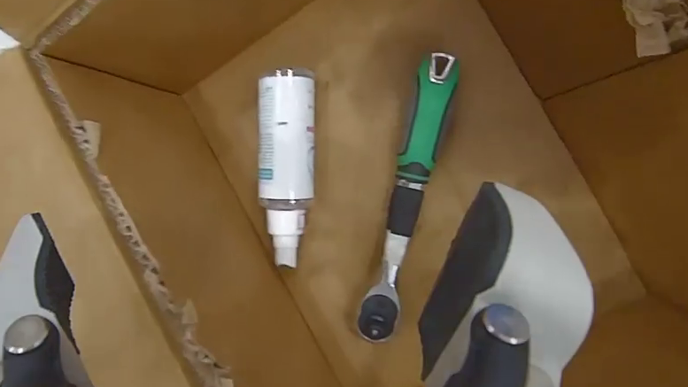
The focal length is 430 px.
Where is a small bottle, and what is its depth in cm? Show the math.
Position in the image: (286, 94)
Edges: (285, 266), (286, 68)
Size in the image = √((286 − 285)² + (266 − 68)²) = 198 px
True size ≈ 14.2 cm
Distance = focal length × true size ÷ size in the image = 430 × 14.2 ÷ 198 = 30.8 cm
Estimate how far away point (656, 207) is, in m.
0.219
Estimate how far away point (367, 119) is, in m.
0.313
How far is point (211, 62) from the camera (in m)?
0.324
